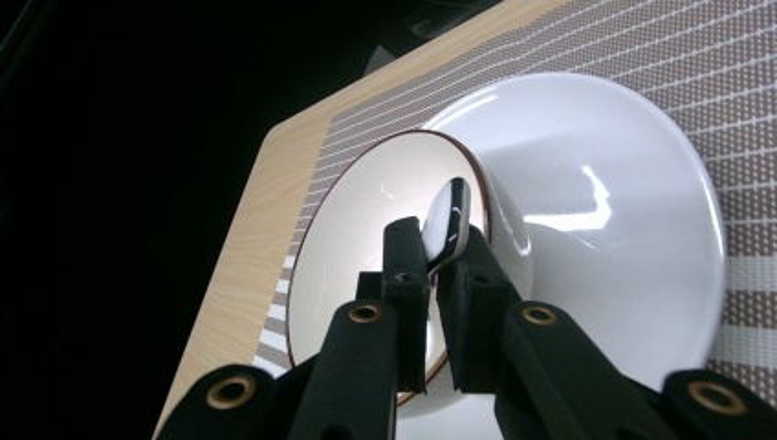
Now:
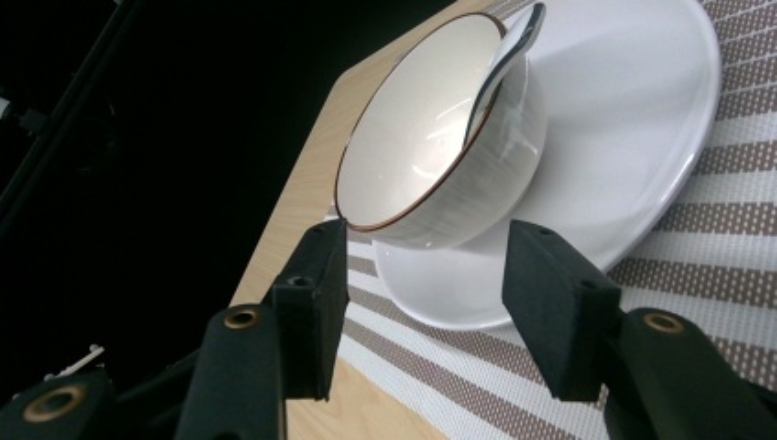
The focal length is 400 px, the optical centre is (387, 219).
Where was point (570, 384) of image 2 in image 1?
on the gripper
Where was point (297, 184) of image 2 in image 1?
[233, 257]
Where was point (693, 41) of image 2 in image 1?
[675, 163]
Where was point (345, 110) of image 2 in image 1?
[280, 173]
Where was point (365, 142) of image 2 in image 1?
[316, 262]
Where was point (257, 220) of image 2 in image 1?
[190, 277]
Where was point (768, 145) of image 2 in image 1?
out of view
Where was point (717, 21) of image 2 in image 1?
[688, 134]
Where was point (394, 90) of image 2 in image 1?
[344, 201]
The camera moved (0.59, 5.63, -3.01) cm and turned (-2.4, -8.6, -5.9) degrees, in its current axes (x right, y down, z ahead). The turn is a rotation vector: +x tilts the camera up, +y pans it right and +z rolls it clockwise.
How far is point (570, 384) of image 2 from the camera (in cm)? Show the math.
Match in image 1: it moves with the camera, so can't triangulate
Depth by eye ≈ 7.5 cm
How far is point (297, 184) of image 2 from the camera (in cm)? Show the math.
Match in image 1: (233, 257)
Lens distortion: small
With the camera's turn undone = (233, 257) rotated by (2.4, 8.6, 5.9) degrees = (297, 227)
Disparity in y = 227 − 184 = 43 px
Pixels from centre = 227 − 219 = 8 px
Depth = (focal length × move down − pixels from centre × move ahead) ÷ disparity = (400 × 5.63 − 8 × (-3.01)) ÷ 43 = (2252 − (-24.08)) ÷ 43 = 2276.08 ÷ 43 = 52.9 cm
